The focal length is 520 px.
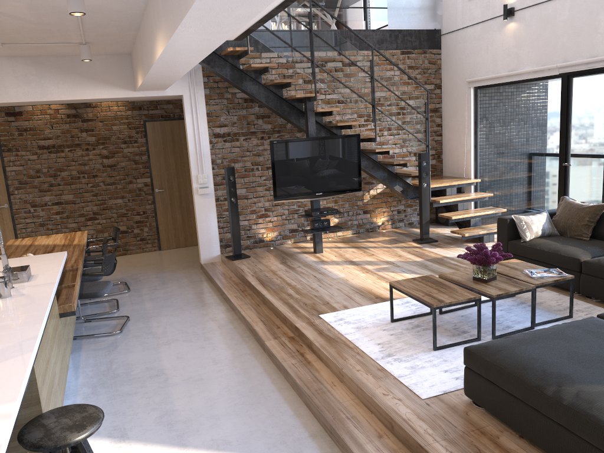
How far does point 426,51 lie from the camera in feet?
25.8

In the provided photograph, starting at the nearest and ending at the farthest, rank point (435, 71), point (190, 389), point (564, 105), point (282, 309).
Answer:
point (190, 389) → point (282, 309) → point (564, 105) → point (435, 71)

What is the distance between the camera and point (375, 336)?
13.4 feet

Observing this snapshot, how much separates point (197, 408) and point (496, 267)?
2.71 meters

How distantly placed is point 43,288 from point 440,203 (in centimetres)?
518

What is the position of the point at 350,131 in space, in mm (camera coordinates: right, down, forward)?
(703, -1510, 7645)

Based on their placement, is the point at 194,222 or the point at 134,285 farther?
the point at 194,222

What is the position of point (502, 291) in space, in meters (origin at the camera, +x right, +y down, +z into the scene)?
(1.48, 0.42, 3.88)

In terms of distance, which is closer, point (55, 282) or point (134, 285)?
point (55, 282)

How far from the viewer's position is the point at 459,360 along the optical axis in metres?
3.58

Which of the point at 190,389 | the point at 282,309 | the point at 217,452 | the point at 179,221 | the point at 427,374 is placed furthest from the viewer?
the point at 179,221

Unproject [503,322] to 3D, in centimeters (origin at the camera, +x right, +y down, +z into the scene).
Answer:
(161, 70, 419)

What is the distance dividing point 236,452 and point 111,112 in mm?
6469

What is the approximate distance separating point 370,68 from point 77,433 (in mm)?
5535

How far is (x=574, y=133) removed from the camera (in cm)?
601

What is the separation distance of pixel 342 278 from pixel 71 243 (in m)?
3.03

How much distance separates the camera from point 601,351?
2.76 meters

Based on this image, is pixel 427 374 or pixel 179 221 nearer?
pixel 427 374

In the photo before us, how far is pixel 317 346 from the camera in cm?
399

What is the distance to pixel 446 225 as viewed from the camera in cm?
809

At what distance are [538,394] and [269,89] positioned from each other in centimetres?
509

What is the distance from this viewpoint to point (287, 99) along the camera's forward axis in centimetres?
669

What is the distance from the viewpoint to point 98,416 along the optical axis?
7.77 ft
